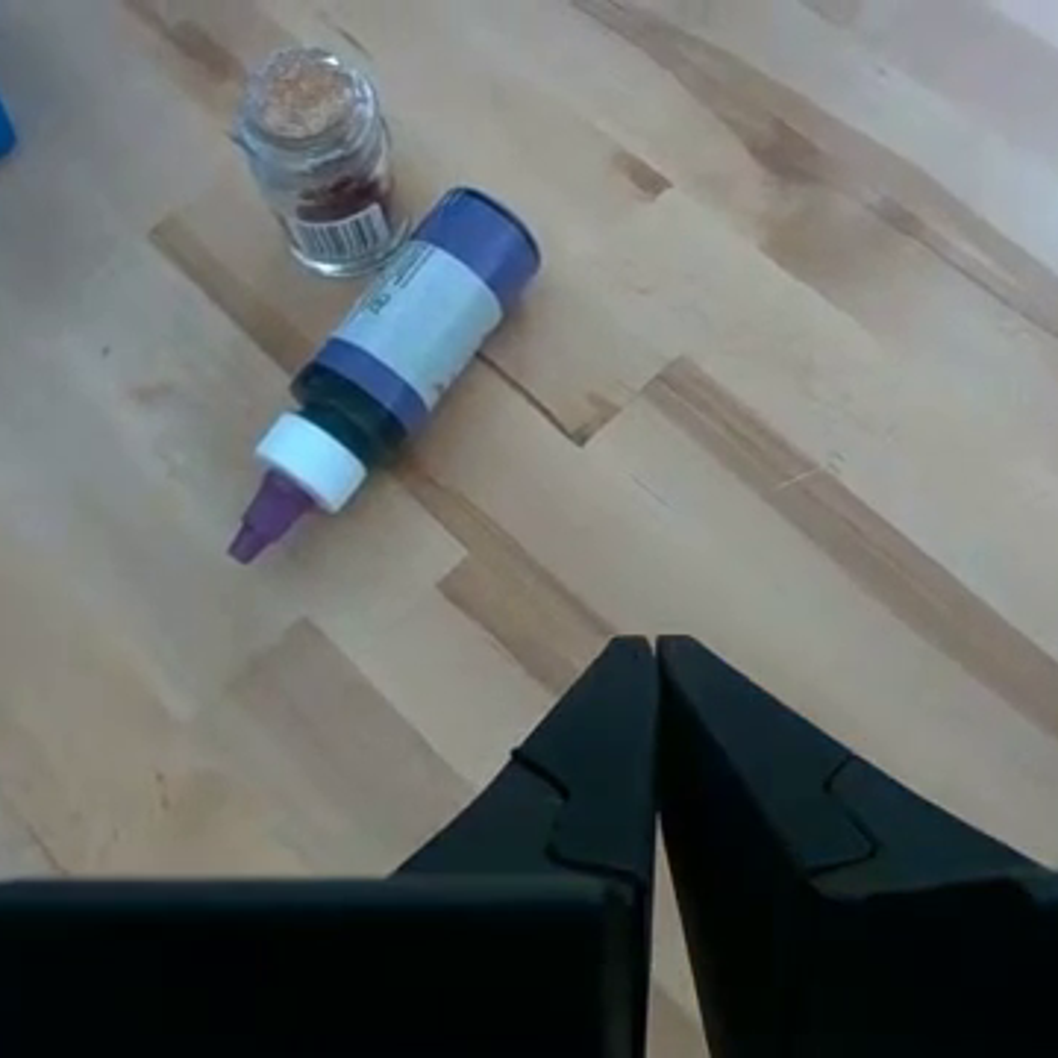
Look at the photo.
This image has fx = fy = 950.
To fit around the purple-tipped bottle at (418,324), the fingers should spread 3.2 cm.
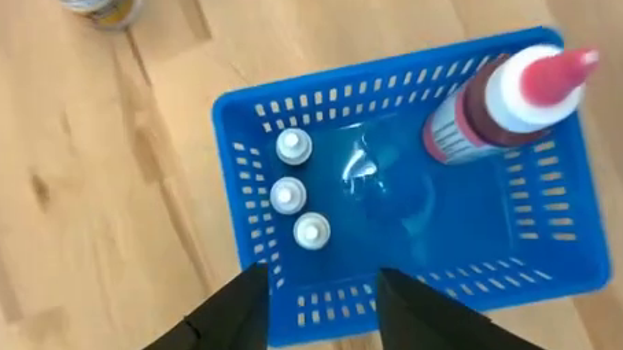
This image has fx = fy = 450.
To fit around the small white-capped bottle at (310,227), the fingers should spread 1.7 cm.
